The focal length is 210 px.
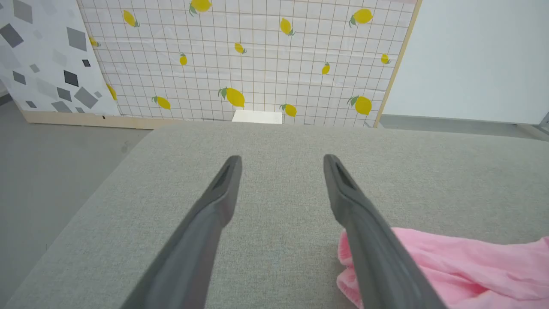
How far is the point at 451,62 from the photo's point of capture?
0.94m

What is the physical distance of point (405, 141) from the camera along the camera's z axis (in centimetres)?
41.9

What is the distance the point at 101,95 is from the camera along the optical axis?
90.9 centimetres

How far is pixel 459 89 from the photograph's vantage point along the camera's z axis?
3.329 feet

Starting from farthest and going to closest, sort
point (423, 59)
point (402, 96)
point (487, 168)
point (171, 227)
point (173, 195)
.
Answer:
point (402, 96), point (423, 59), point (487, 168), point (173, 195), point (171, 227)

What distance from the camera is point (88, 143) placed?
3.031ft

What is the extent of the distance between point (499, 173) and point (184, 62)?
37.64 inches

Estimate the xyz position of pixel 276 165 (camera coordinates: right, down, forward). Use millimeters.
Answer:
(7, 31, 347)

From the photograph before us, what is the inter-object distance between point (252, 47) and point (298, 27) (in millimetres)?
177

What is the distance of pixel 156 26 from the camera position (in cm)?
74.8

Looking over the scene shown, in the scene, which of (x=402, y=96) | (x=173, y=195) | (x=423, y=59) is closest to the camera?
(x=173, y=195)

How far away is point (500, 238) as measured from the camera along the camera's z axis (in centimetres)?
25.0

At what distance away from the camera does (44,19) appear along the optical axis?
72.5 cm

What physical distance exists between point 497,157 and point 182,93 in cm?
99.6

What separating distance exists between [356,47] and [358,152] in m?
0.56

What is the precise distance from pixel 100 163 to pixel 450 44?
1.57 meters

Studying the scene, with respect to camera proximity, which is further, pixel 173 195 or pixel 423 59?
pixel 423 59

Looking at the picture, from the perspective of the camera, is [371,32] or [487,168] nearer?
[487,168]

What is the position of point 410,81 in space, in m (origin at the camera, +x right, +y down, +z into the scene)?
(0.670, -0.314, 1.002)

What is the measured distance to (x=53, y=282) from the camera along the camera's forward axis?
0.20 meters

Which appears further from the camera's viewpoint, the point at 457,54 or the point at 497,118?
the point at 497,118

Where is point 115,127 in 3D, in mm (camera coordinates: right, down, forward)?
(-750, -94, 1006)

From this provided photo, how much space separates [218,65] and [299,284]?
800 mm
